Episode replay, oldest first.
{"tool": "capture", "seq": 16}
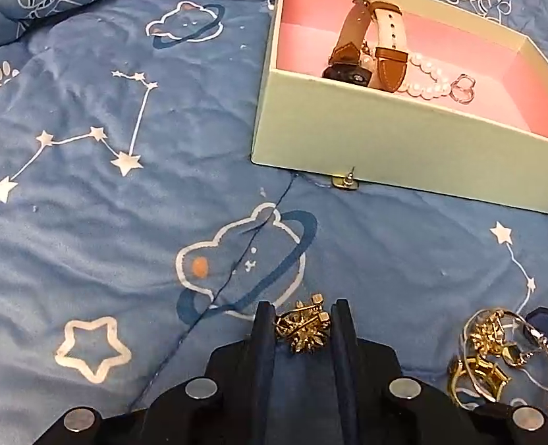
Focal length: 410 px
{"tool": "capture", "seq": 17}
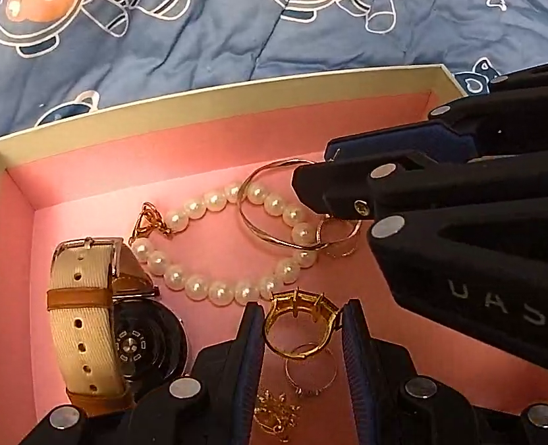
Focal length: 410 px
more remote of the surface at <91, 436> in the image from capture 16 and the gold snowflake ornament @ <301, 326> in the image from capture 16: gold snowflake ornament @ <301, 326> in the image from capture 16
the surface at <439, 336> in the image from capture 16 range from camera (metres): 0.139
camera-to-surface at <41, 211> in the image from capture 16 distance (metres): 0.130
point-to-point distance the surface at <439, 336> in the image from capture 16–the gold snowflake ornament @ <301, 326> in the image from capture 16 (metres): 0.055
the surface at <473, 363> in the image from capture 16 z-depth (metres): 0.132
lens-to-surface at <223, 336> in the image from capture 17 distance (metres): 0.145
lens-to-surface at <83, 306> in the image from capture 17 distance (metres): 0.089
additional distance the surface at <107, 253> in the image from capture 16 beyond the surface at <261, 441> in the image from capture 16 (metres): 0.055
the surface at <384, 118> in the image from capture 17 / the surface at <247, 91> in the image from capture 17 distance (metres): 0.071
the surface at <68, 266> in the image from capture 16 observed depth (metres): 0.122
